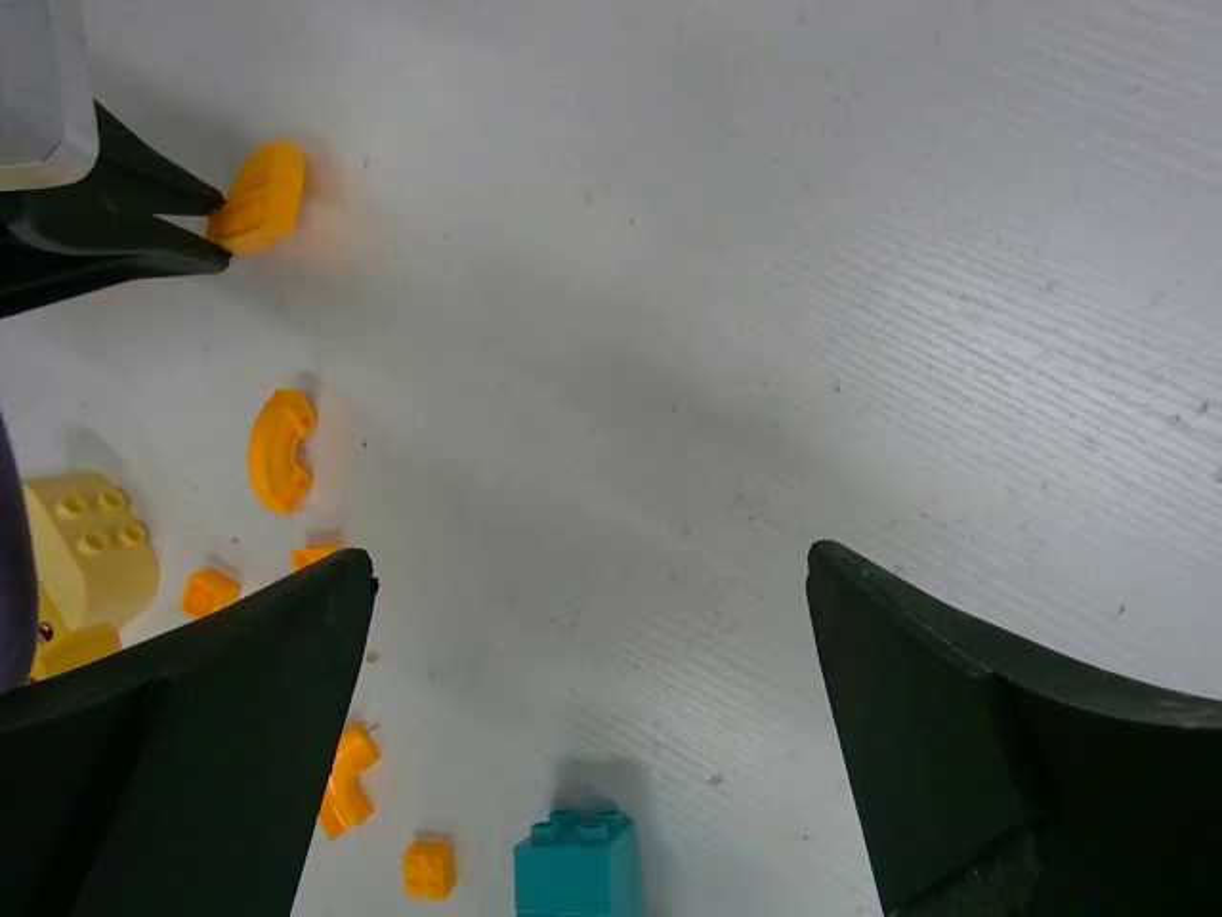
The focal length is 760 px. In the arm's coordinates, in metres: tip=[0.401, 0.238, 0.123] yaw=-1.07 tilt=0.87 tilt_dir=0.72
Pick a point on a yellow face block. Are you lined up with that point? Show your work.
Yellow face block: pixel (430, 874)
Where the gripper would land if lowered straight down: (675, 514)
Offset right in the image ≈ -0.090 m
Offset up in the image ≈ -0.130 m
Image right, in the arm's axes = (cos(yaw), sin(yaw)) = (cos(-1.07), sin(-1.07)) = (0.480, -0.877)
Image up, in the arm's axes = (-sin(yaw), cos(yaw)) = (0.877, 0.480)
Move = offset right · image right + offset up · image up = -0.090 · (0.480, -0.877) + (-0.130) · (0.877, 0.480) = (-0.157, 0.017) m
Goal = tip + move = (0.401, 0.238) + (-0.157, 0.017) = (0.244, 0.255) m
Distance to move = √((-0.157)² + 0.017²) = 0.158 m
Lined up (within 0.02 m)? 0.158 ≥ 0.02, so no
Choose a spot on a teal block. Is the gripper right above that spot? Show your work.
Teal block: pixel (579, 860)
Where the gripper would land if lowered straight down: (675, 514)
Offset right in the image ≈ -0.027 m
Offset up in the image ≈ -0.103 m
Image right, in the arm's axes = (cos(yaw), sin(yaw)) = (cos(-1.07), sin(-1.07)) = (0.480, -0.877)
Image up, in the arm's axes = (-sin(yaw), cos(yaw)) = (0.877, 0.480)
Move = offset right · image right + offset up · image up = -0.027 · (0.480, -0.877) + (-0.103) · (0.877, 0.480) = (-0.103, -0.026) m
Goal = tip + move = (0.401, 0.238) + (-0.103, -0.026) = (0.298, 0.212) m
Distance to move = √((-0.103)² + (-0.026)²) = 0.106 m
Lined up (within 0.02 m)? 0.106 ≥ 0.02, so no
